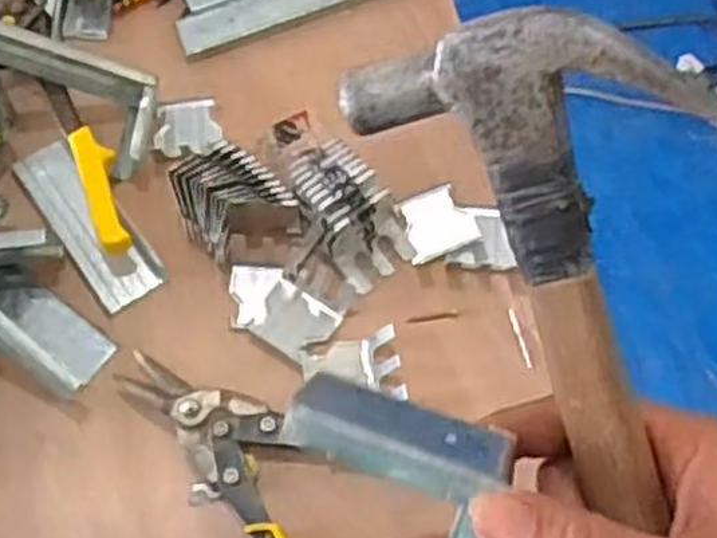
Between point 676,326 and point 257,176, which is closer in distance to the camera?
point 257,176

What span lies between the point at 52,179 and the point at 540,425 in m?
0.50

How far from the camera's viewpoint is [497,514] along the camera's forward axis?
296 mm

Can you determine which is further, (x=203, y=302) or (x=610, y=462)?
(x=203, y=302)

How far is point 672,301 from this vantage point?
151.3 centimetres

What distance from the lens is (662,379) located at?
1437 mm

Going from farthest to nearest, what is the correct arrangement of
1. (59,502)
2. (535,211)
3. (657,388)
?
1. (657,388)
2. (59,502)
3. (535,211)

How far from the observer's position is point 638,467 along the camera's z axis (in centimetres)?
31.8

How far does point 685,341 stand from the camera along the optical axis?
1.44m

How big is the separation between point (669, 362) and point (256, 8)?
3.019 feet

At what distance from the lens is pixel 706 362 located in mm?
1429

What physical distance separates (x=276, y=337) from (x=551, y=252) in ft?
1.29

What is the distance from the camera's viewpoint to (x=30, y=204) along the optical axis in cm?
71.3

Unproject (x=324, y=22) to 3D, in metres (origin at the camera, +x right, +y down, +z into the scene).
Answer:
(-0.028, -0.203, 0.790)

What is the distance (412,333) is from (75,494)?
0.821ft

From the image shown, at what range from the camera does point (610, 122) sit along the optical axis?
159.9 cm

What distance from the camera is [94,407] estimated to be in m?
0.66

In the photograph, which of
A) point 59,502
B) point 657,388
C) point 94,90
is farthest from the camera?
point 657,388

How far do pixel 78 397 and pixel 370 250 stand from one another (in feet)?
0.75

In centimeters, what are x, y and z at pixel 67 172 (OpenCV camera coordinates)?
(-22.4, -7.4, 73.0)

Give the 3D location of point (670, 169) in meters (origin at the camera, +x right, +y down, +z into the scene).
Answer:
(0.498, -0.159, 1.579)

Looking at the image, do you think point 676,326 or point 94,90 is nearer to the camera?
point 94,90

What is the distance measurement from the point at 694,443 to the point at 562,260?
7.4 centimetres
